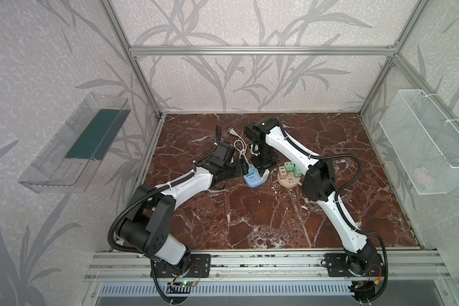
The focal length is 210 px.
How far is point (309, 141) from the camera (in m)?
1.116
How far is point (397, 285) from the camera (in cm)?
71.1
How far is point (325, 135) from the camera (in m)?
1.151
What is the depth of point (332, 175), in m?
0.650
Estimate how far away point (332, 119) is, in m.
1.217
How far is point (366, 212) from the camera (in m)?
0.881
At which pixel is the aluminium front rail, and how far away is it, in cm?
(200, 266), 74.6 cm
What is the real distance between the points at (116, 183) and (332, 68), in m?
1.128
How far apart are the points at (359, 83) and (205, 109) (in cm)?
87.2
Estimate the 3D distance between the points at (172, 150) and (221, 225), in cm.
45.4
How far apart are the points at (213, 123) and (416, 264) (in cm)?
105.1
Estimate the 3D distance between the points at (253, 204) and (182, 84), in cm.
70.6
